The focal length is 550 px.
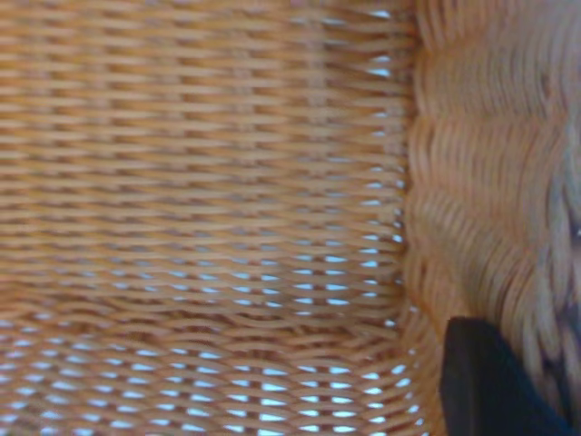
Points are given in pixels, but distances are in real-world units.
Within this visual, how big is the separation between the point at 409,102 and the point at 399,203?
34mm

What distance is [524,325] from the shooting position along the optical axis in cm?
10.6

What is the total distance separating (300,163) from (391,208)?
0.117 feet

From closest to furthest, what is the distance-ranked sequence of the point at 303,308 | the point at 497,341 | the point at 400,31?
the point at 497,341 < the point at 400,31 < the point at 303,308

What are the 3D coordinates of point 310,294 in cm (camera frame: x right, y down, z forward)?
(0.9, 2.7, 20.3)

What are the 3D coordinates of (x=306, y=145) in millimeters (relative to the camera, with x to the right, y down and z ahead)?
(7, -27, 193)

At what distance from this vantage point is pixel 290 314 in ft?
0.68

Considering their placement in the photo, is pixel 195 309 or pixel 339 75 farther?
pixel 195 309

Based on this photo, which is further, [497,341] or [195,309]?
[195,309]

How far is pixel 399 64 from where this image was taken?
0.18 meters

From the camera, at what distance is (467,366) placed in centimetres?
10.5

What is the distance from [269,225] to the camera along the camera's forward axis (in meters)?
0.20

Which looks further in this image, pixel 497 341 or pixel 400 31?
pixel 400 31

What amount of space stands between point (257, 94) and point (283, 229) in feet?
0.16

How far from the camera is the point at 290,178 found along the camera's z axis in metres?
0.20

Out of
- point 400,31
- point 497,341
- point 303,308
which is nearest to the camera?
point 497,341

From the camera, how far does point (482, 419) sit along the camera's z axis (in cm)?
8.7

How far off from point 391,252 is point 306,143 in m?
0.05

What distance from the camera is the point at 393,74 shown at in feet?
0.61

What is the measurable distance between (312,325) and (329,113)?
77 mm

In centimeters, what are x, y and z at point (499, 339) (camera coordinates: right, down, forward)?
(4.3, 2.4, 11.2)

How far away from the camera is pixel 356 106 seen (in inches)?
7.43

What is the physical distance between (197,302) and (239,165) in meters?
0.06
